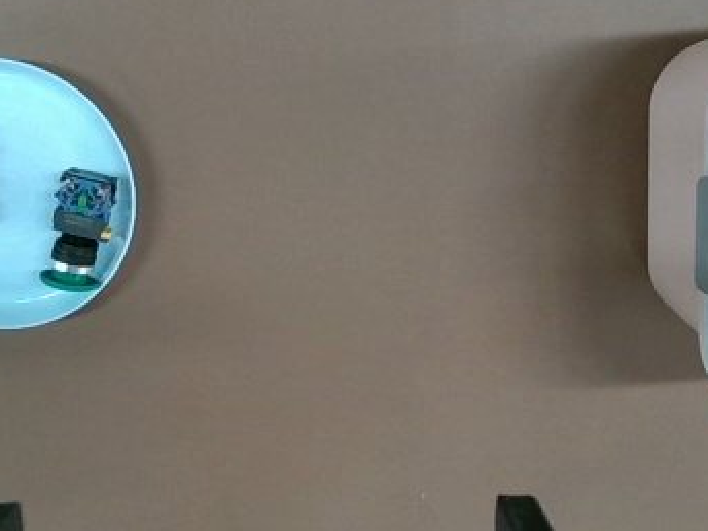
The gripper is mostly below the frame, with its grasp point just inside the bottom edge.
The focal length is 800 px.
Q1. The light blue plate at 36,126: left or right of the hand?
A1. Pretty sure it's left.

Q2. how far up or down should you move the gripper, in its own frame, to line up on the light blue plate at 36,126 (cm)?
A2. Move 8.7cm up.

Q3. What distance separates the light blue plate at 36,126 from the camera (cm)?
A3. Roughly 53.8cm.

